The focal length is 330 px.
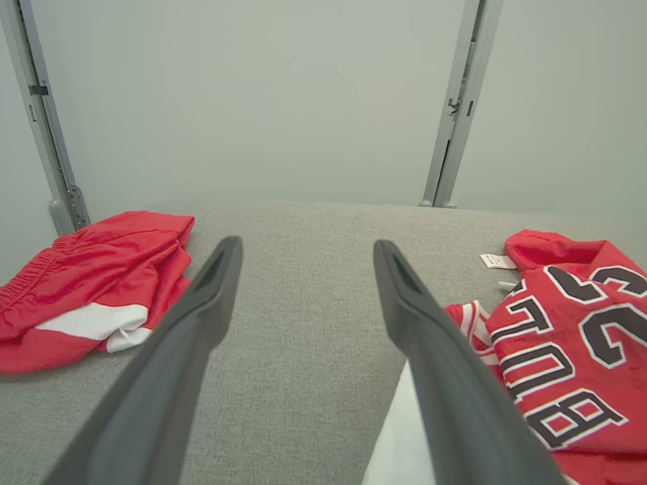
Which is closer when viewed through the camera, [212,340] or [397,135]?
[212,340]

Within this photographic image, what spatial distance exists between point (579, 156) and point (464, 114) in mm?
335

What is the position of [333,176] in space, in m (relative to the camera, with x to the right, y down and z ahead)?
(0.026, -0.174, 0.875)

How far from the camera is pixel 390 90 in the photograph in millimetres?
779

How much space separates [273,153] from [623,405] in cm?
76.8

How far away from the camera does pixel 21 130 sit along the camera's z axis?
609 millimetres

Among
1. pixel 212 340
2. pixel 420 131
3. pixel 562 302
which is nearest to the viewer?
pixel 212 340

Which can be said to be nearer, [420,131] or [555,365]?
[555,365]

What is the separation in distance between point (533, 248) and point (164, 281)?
1.223 feet

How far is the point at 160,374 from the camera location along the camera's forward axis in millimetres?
61

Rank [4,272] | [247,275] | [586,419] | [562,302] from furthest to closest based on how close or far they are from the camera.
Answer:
[4,272] > [247,275] > [562,302] > [586,419]

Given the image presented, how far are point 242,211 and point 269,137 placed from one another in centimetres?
40.4

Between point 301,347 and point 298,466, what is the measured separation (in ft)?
0.277

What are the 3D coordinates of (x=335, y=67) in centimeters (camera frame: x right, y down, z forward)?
(2.8, -40.2, 74.7)

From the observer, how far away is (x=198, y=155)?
0.824 metres

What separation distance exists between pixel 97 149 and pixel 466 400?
0.992m

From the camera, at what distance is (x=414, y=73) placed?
0.765 metres

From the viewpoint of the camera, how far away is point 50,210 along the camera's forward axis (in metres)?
0.707

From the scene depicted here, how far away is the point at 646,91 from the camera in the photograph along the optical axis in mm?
800

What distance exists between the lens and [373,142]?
32.94 inches

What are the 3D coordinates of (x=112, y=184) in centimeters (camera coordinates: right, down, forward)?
(-57.3, -15.9, 84.4)

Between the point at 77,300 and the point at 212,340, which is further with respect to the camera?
the point at 77,300

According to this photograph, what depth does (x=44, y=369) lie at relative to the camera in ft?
0.745
